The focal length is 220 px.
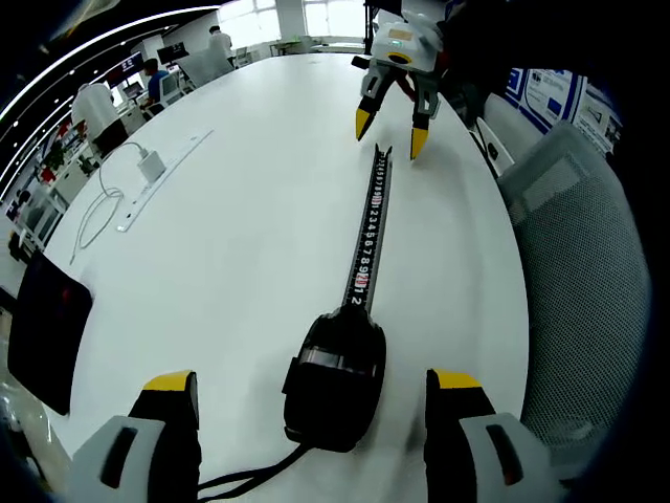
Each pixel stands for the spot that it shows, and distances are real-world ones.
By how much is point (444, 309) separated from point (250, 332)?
17.8 cm

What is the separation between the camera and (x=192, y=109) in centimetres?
53.7

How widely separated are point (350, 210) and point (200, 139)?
0.385 meters

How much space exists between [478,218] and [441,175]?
8.7cm

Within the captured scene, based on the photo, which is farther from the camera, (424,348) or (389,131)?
(389,131)

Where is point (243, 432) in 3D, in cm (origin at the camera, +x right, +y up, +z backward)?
(-6.5, -13.9, -13.9)

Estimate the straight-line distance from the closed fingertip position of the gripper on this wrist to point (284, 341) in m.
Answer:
0.072

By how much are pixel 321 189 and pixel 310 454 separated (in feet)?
0.910

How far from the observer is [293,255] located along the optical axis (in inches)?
8.61

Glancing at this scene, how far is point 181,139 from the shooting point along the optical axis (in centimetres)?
39.7

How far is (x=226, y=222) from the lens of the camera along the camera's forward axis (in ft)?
0.805

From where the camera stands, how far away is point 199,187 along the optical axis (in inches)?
11.30

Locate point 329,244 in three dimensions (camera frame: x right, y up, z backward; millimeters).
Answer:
(8, 21, -223)

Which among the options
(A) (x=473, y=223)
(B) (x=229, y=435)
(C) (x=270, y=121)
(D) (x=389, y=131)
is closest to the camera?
(B) (x=229, y=435)

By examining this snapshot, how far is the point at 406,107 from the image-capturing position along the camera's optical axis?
412 mm

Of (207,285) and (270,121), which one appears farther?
(270,121)

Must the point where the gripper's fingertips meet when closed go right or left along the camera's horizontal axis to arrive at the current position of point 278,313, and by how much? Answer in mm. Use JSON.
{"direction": "left", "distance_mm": 41}

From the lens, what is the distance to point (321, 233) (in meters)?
0.230

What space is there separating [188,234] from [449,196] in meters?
0.342

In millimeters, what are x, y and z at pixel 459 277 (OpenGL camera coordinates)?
(141, -12, -197)

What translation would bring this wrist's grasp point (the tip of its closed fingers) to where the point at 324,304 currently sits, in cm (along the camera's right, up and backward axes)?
(-0.1, 2.5, -7.7)

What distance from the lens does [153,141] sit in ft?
1.445

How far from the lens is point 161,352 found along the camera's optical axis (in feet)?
0.564

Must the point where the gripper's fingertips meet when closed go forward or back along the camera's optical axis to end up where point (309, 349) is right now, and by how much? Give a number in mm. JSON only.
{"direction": "back", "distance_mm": 18}

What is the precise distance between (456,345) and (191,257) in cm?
29.0

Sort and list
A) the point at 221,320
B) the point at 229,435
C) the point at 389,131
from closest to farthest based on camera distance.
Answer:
the point at 229,435, the point at 221,320, the point at 389,131

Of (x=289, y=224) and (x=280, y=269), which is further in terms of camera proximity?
(x=289, y=224)
